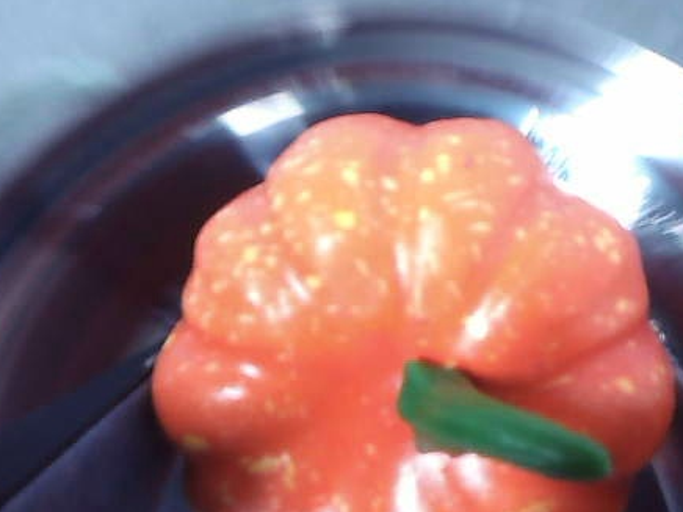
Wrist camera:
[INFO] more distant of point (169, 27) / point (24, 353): point (169, 27)
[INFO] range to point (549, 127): 186 mm
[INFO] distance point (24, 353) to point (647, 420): 170 mm
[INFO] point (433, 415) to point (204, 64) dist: 152 mm
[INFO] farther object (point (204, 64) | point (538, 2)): point (538, 2)
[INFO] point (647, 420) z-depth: 97 mm
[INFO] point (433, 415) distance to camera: 78 mm
